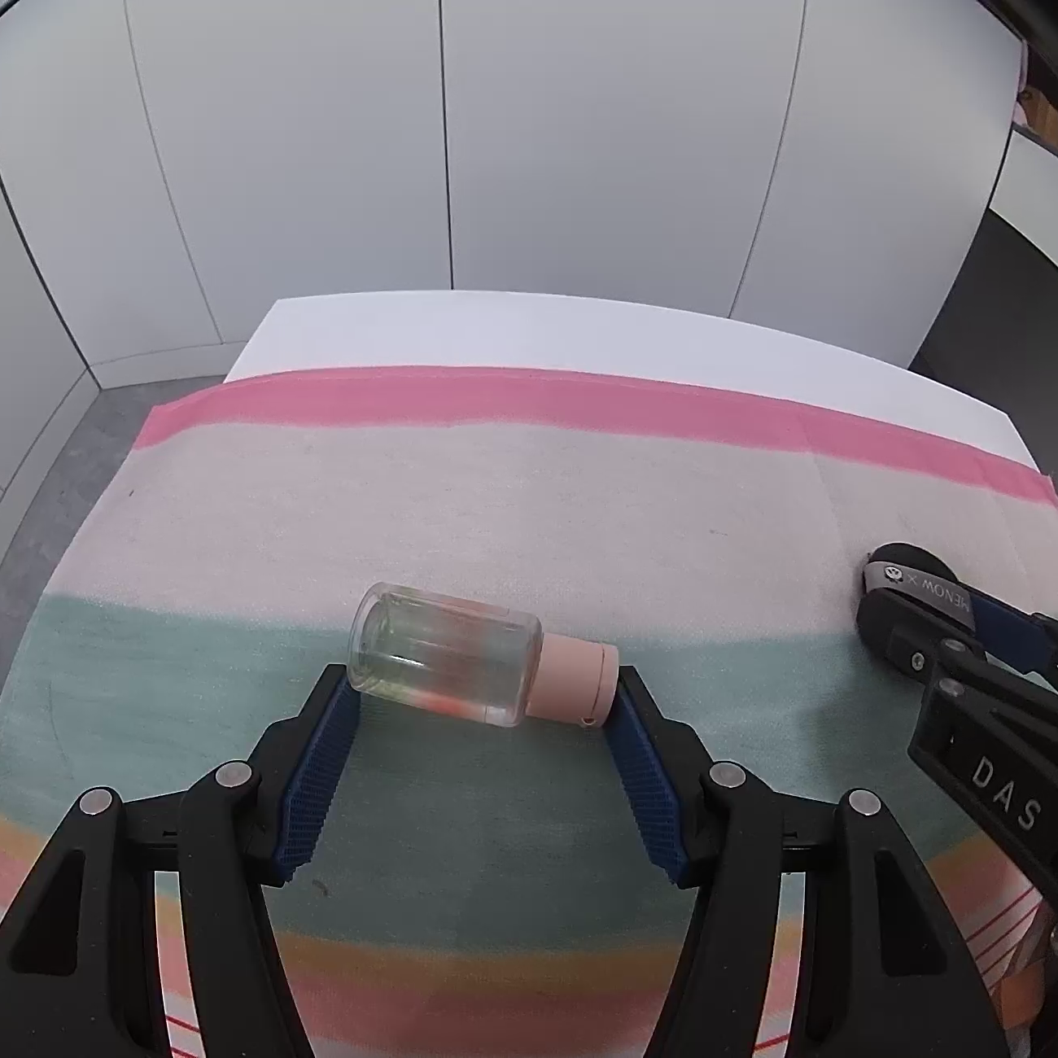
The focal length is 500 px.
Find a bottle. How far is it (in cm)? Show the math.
Location: (432, 652)
Edges: (351, 634), (615, 692)
Size in the image = √((615 − 351)² + (692 − 634)²) = 270 px
Real size ≈ 5.9 cm
Distance from the camera = focal length × real size / size in the image = 500 × 5.9 / 270 = 10.9 cm
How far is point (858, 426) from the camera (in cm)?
18.7
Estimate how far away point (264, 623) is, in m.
0.14
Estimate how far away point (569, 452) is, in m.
0.17
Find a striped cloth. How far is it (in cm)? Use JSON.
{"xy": [482, 902], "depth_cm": 10.1}
